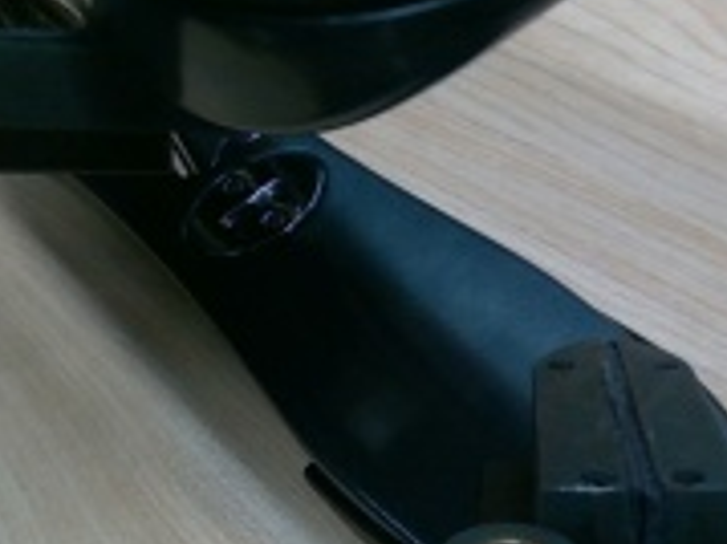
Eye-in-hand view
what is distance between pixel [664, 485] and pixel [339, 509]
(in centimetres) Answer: Taking depth into account, pixel [664, 485] and pixel [339, 509] are 7.4 cm apart.
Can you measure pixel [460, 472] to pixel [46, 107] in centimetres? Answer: A string stretched from pixel [460, 472] to pixel [46, 107] would measure 6.0 cm.
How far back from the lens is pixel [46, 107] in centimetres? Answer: As far as I can tell, pixel [46, 107] is 9.7 cm from the camera.
